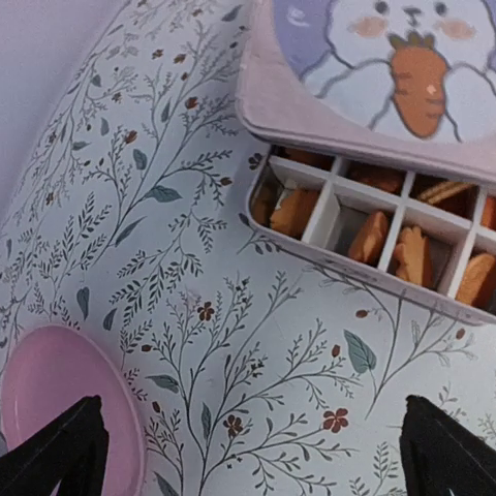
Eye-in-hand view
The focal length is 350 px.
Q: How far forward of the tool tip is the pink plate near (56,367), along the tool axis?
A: 15.1 cm ahead.
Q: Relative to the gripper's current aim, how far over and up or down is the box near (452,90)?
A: Shift 9.6 cm right and 9.3 cm up.
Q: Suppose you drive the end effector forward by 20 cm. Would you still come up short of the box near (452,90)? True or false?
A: False.
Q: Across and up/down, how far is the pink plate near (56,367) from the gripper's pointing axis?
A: It's 19.3 cm left and 15.0 cm down.
